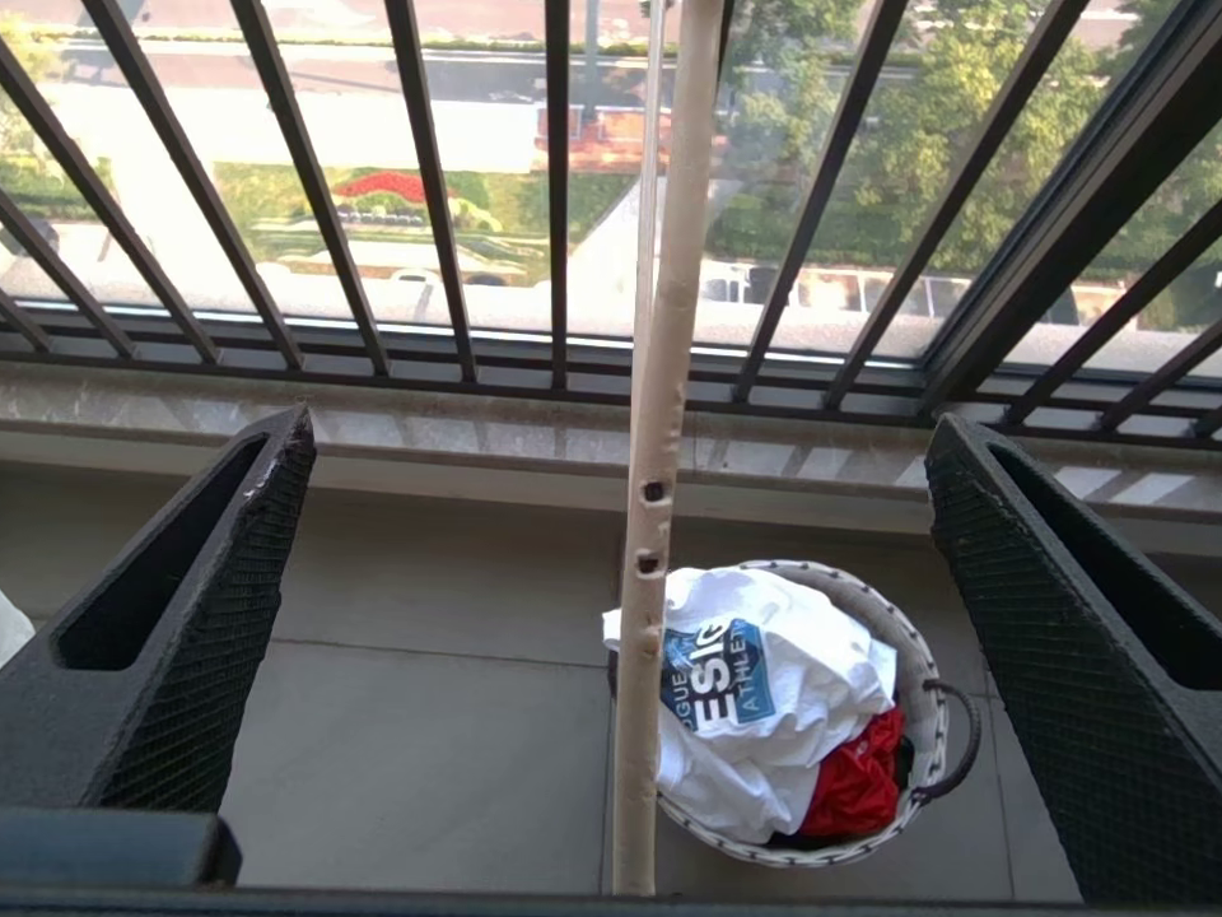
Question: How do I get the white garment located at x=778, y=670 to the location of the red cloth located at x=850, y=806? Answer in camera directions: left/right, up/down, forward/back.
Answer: Right by 3.4 inches / down by 6.1 inches / forward by 0.5 inches

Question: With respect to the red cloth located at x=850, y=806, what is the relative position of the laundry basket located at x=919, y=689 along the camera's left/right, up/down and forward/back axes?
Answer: Right by 4.5 inches / up by 4.3 inches / forward by 3.3 inches

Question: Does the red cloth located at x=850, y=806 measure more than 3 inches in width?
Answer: Yep

